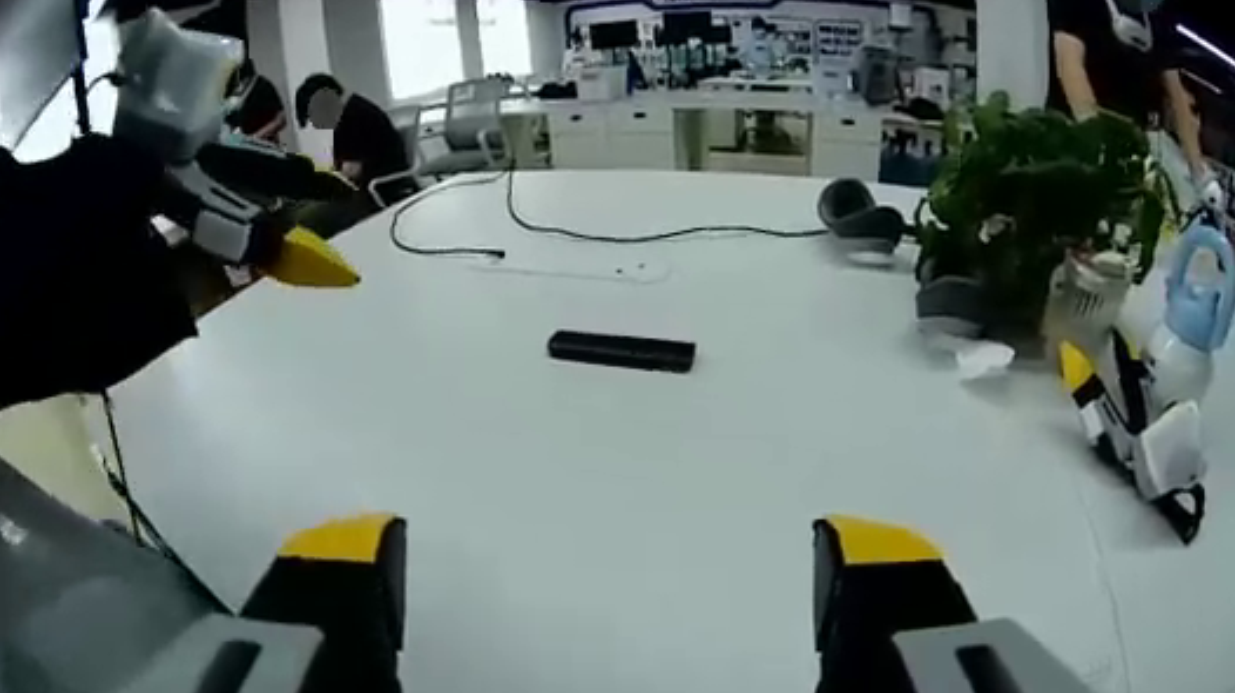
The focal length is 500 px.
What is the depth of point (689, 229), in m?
0.824
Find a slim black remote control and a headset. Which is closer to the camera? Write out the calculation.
Slim black remote control: pixel (621, 351), depth ≈ 49.6 cm
Headset: pixel (867, 240), depth ≈ 64.4 cm
Compare the depths: 49.6 < 64.4
Closer to the camera: slim black remote control
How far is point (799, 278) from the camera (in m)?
0.636
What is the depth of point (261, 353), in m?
0.555
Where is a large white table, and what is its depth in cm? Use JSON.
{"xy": [639, 515], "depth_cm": 32.6}
